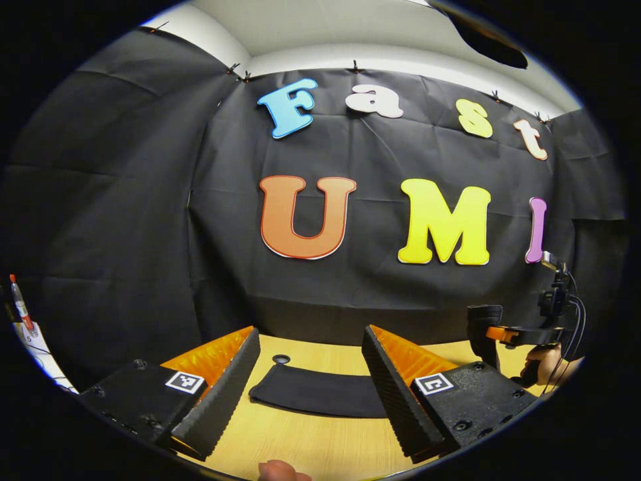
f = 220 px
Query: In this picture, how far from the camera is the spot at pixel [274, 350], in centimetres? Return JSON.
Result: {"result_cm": 58.4}
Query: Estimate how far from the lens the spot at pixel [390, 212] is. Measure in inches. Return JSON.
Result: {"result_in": 24.8}
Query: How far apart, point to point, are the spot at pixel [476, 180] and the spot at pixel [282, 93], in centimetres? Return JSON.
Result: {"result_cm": 84.5}
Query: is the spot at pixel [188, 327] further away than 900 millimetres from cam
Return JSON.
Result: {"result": false}
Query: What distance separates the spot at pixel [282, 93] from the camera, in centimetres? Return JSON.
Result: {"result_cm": 67.4}
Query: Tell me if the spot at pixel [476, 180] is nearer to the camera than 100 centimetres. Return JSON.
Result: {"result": true}
